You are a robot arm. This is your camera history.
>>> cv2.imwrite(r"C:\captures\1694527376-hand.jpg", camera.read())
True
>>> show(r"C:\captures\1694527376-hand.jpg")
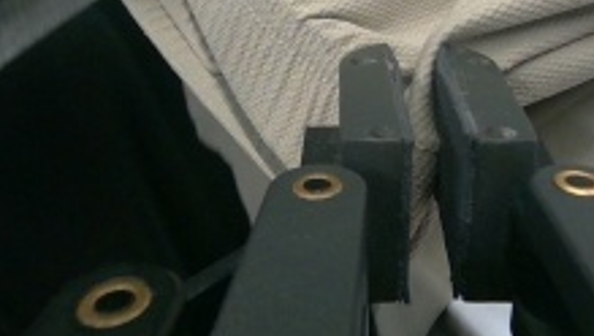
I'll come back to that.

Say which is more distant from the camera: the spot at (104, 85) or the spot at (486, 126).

The spot at (104, 85).

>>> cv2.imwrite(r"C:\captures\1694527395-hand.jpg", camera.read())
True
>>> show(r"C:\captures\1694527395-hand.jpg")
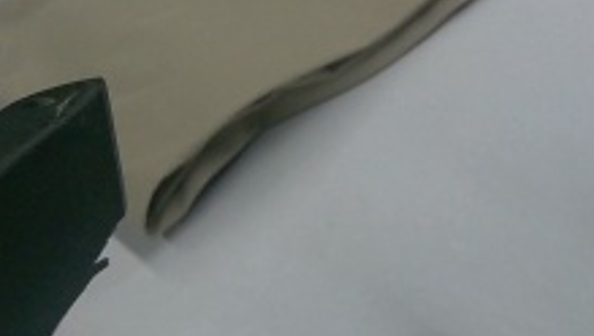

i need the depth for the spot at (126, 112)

~9.8 inches.

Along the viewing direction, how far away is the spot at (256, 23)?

~11.0 inches.

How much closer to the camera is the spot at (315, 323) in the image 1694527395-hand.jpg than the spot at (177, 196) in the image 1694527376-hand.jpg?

4.6 inches.

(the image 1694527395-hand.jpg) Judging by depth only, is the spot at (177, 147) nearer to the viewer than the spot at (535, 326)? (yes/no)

No.

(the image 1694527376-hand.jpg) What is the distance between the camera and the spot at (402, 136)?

~3.0 inches.

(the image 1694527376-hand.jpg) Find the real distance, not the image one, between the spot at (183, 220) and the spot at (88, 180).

~2.2 inches.

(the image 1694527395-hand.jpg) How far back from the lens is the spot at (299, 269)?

~7.3 inches.

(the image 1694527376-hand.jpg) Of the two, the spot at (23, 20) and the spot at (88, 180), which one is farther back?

The spot at (23, 20).

